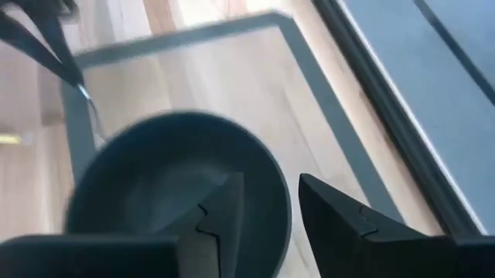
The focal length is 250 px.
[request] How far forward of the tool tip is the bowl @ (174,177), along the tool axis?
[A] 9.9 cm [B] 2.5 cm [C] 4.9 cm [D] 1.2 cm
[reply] A
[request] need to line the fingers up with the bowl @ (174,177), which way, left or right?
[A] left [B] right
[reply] A
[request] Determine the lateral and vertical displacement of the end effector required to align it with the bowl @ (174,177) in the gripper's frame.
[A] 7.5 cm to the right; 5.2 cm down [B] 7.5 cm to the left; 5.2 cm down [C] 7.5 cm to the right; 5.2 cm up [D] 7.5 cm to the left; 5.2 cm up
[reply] B
